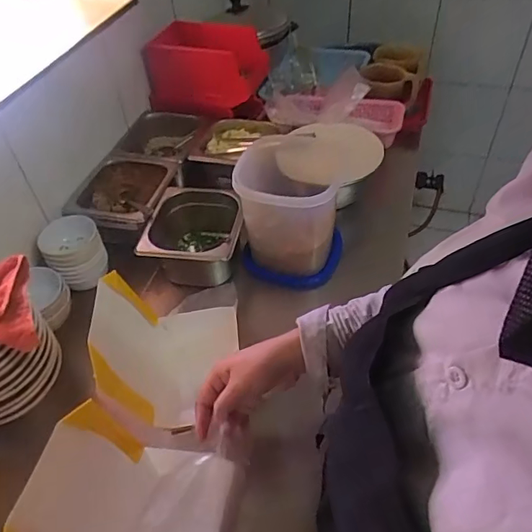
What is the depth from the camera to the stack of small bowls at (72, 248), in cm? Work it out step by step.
Opposite edges: (58, 218), (93, 288)
Actual span parallel to the image plane ≈ 13.1 cm
Span in the image = sqrt((93 - 58)^2 + (288 - 218)^2) = 78 px
Focal length ≈ 480 px
Depth = focal length * actual span / span in the image = 480 * 13.1 / 78 = 80.6 cm
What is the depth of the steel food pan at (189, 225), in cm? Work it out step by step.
Opposite edges: (139, 238), (238, 238)
Actual span parallel to the image plane ≈ 17.1 cm
Span in the image = 238 - 139 = 99 px
Depth = focal length * actual span / span in the image = 480 * 17.1 / 99 = 82.9 cm
